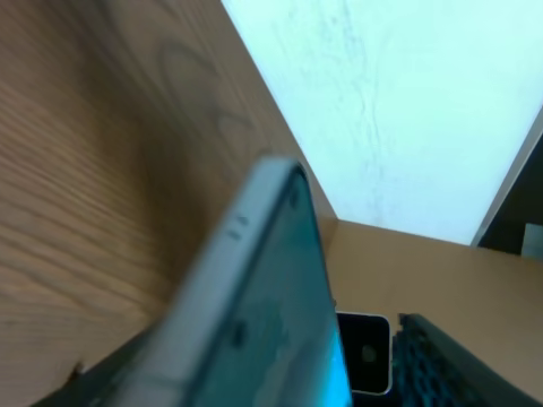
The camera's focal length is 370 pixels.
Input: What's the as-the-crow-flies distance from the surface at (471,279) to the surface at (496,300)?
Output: 70mm
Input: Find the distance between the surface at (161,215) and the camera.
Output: 404mm
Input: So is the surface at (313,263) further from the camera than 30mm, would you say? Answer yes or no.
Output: Yes
